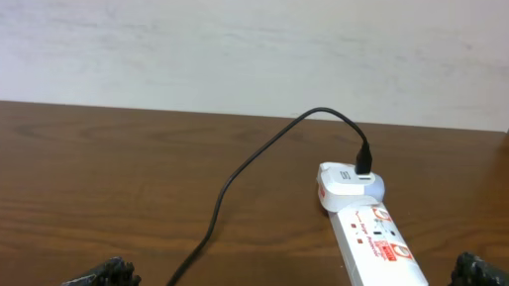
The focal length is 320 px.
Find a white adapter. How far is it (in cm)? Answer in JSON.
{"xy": [387, 278], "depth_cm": 27.7}
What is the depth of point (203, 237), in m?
0.333
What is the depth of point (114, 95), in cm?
57.1
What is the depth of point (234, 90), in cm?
58.8
